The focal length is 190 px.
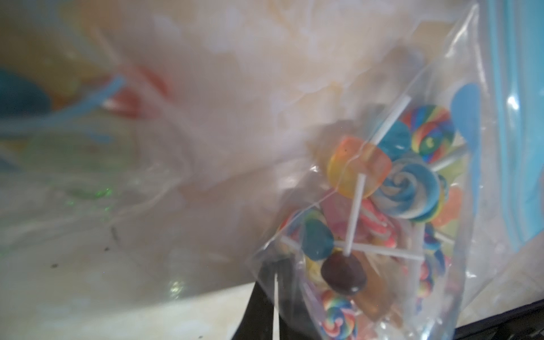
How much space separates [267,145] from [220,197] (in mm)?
27

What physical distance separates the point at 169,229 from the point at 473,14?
139 mm

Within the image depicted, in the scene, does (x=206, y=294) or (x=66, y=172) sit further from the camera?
(x=206, y=294)

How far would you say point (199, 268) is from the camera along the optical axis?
3.34 inches

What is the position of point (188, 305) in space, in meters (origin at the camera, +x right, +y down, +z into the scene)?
(-0.041, 0.063, 0.091)

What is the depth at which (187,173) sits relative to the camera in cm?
6.8

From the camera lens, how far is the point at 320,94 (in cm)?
7.0

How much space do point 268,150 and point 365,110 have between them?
4.1 cm

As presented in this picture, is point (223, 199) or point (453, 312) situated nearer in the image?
point (223, 199)

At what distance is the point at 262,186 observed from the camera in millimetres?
78

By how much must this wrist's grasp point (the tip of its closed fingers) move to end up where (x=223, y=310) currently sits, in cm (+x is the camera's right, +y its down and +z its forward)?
(-2.6, 2.0, 0.2)

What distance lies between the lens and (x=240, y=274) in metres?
0.092

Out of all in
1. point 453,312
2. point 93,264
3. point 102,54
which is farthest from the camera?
point 453,312

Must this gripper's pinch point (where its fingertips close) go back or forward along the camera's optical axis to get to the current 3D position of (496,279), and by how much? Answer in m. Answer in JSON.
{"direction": "forward", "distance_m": 0.078}

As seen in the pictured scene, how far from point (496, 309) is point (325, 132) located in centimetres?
29.0

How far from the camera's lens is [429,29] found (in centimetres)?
7.0

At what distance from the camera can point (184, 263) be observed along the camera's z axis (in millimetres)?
82

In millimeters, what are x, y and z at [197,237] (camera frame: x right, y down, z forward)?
(-32, 28, 79)

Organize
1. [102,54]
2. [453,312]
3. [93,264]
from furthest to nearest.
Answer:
[453,312], [93,264], [102,54]

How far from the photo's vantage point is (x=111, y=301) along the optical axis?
0.079 meters

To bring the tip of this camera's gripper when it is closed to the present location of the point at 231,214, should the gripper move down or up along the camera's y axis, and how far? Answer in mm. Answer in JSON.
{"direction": "up", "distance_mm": 31}

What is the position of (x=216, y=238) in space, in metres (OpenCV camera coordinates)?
(-0.024, 0.029, 0.082)

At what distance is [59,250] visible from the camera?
0.067 m

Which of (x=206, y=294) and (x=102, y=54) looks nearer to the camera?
(x=102, y=54)

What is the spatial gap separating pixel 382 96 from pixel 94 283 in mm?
133

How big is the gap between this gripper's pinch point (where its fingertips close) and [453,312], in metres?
0.187

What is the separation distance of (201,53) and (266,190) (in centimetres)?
5.1
